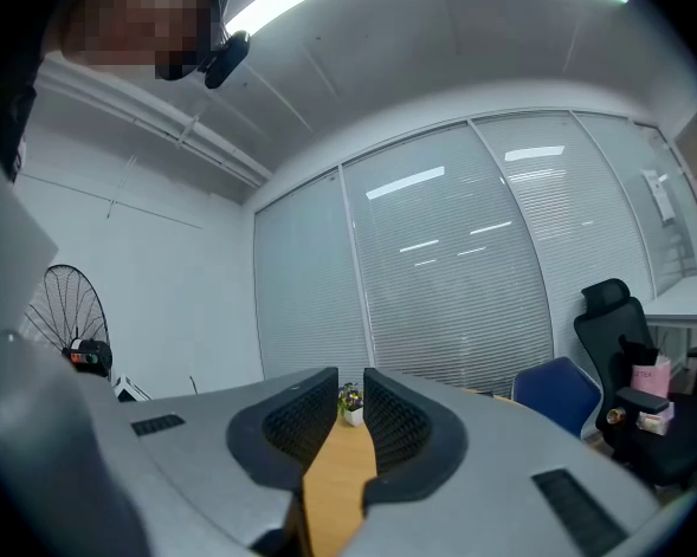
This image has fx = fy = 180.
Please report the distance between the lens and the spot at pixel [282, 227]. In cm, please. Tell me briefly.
164 cm.
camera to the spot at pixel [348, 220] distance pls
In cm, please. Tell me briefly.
Around 131 cm.
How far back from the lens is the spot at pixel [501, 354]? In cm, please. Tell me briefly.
Somewhere near 77 cm.
